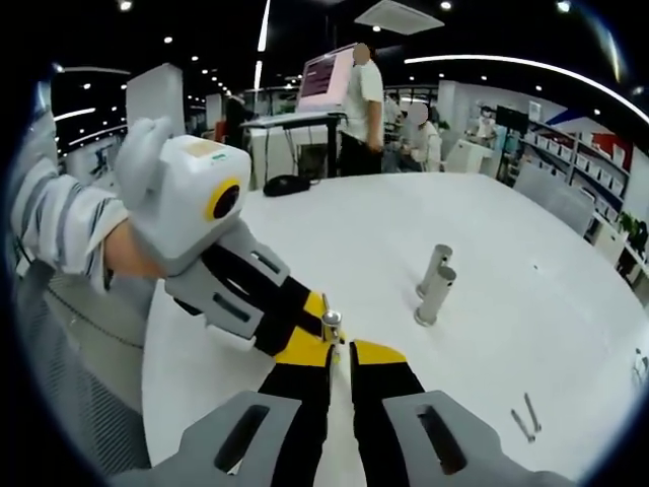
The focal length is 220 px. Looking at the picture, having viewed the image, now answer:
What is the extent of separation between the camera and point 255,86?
13.166ft

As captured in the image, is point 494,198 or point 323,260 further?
point 494,198

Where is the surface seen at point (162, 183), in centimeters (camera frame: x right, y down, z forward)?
(-8.2, -3.1, 7.4)

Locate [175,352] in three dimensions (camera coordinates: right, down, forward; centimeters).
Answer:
(-16.0, 10.5, 15.2)

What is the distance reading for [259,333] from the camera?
0.408 ft

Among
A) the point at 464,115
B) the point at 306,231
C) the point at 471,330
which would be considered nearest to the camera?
the point at 471,330

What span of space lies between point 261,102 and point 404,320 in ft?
18.449

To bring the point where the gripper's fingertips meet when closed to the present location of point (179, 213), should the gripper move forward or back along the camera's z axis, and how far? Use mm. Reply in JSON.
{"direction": "back", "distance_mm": 44}

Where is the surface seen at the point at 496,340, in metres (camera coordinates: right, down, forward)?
(0.176, 0.101, 0.170)

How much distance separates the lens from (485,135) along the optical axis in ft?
9.931

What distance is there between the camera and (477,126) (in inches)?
140.73

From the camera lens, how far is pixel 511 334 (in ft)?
0.566

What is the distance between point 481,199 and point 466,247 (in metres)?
0.321

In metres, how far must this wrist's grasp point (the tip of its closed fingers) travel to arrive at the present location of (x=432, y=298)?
0.102

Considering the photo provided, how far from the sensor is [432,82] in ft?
13.020

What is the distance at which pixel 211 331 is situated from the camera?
0.181 m

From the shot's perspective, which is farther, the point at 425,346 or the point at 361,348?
the point at 425,346

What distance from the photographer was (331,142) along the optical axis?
785mm

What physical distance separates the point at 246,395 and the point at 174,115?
511.2 cm

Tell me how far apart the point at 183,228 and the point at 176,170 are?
0.028 meters

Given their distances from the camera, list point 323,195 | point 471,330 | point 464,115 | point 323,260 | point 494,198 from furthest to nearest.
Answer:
point 464,115 → point 494,198 → point 323,195 → point 323,260 → point 471,330

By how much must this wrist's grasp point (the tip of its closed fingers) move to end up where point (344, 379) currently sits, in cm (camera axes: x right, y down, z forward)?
(0.3, 4.7, 2.8)

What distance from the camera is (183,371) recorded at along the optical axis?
0.138 m

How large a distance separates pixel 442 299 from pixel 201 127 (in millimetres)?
5916

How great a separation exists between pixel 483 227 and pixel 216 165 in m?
0.465

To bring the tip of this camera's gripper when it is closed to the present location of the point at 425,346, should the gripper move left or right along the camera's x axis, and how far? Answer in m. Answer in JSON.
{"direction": "right", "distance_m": 0.082}

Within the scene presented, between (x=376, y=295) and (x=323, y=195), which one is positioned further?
(x=323, y=195)
